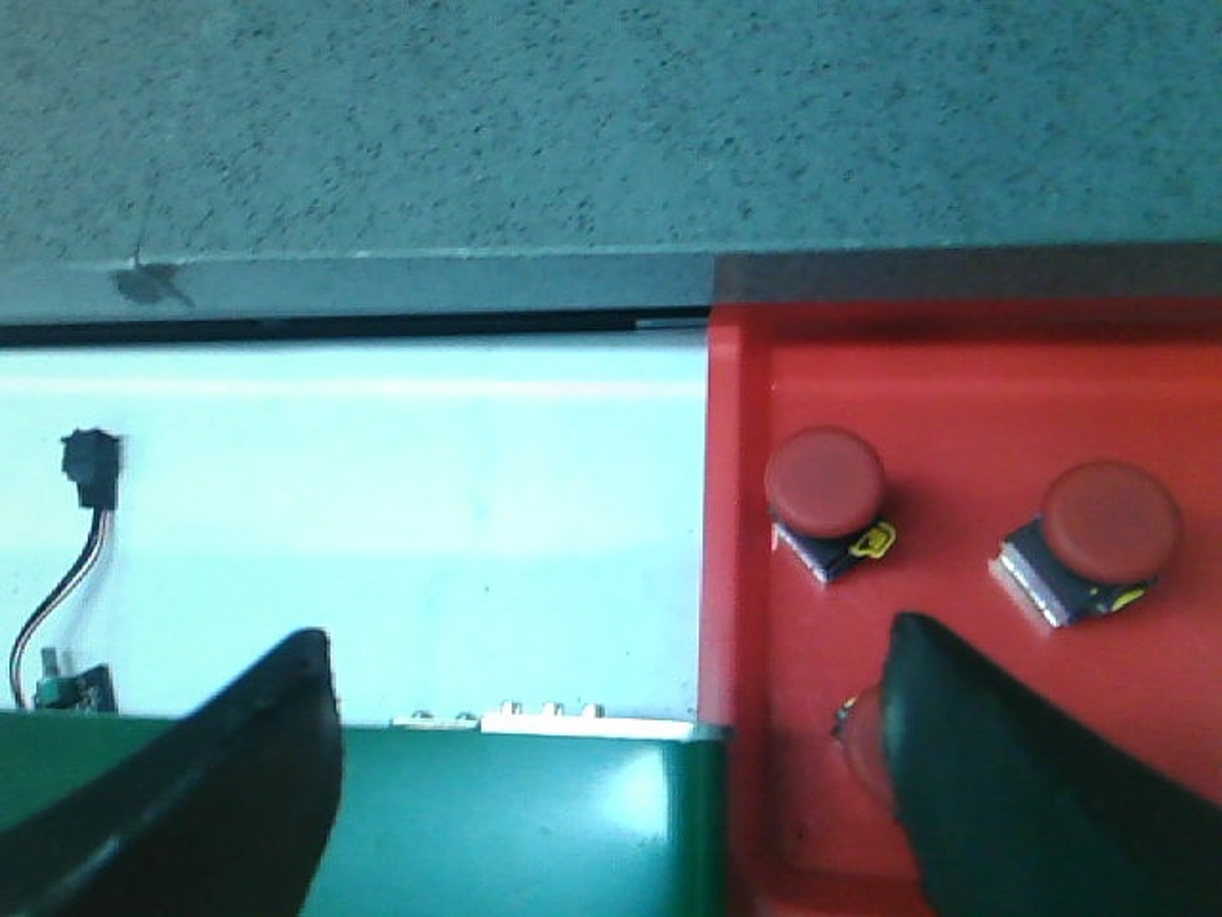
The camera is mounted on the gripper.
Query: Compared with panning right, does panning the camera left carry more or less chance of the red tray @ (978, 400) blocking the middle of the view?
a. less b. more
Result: a
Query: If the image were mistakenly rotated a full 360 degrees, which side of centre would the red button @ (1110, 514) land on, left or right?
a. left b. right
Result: b
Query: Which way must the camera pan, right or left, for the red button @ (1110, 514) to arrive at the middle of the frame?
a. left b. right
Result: b
